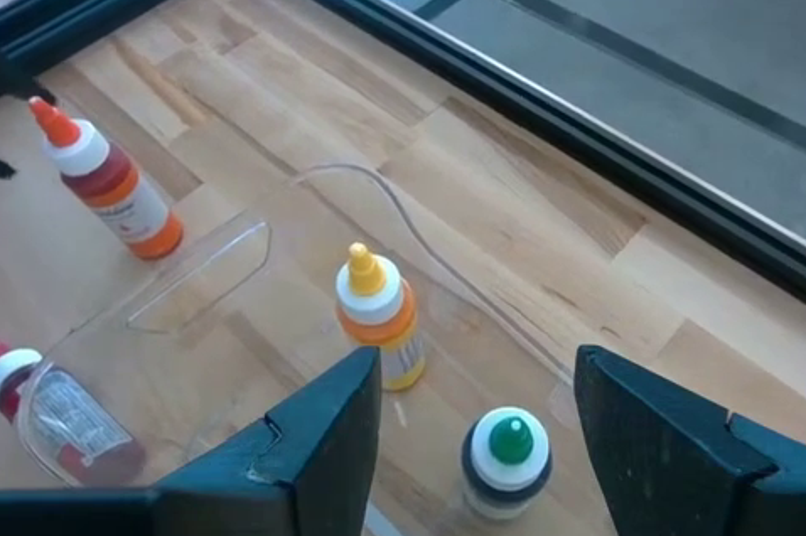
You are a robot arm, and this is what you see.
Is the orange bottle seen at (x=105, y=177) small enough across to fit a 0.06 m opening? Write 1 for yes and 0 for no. 1
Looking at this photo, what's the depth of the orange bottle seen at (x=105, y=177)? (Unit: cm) Around 29.0 cm.
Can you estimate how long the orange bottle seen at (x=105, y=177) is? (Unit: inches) That's around 4.5 in.
